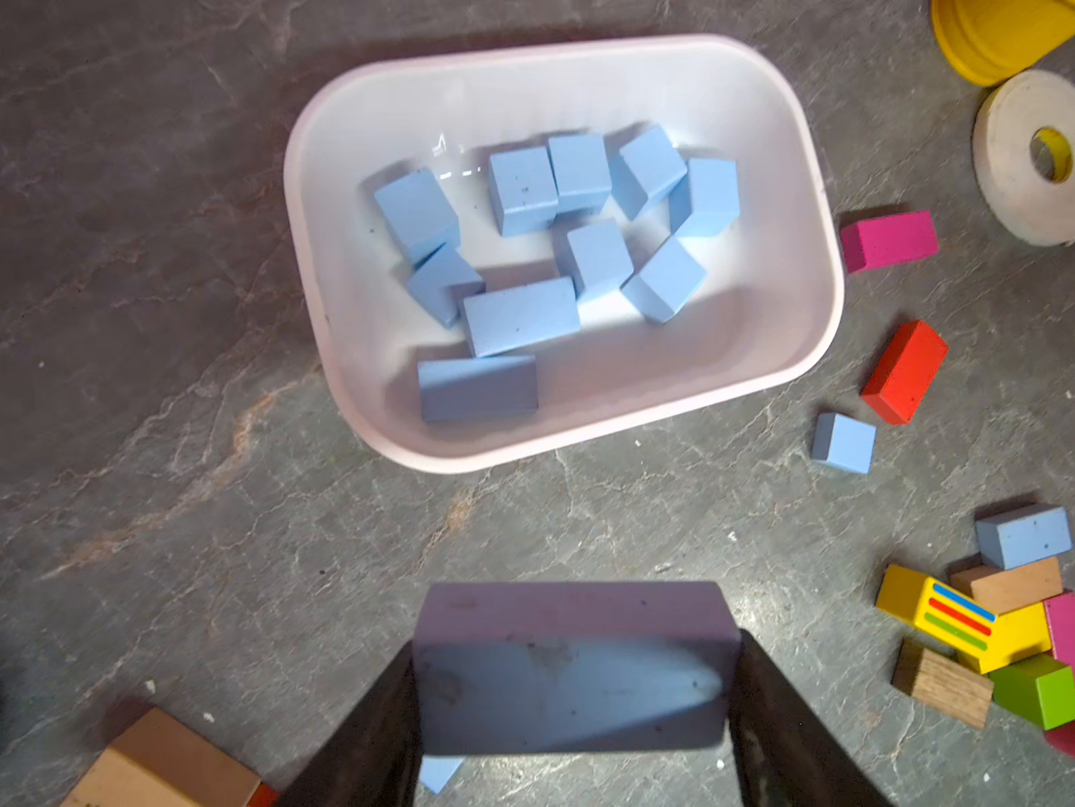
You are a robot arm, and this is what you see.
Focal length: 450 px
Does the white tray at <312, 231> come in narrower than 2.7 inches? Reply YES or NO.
NO.

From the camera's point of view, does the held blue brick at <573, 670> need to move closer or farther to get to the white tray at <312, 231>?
Farther.

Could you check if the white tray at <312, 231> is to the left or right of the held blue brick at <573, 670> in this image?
Left.

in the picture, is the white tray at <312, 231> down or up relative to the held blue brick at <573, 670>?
Up.

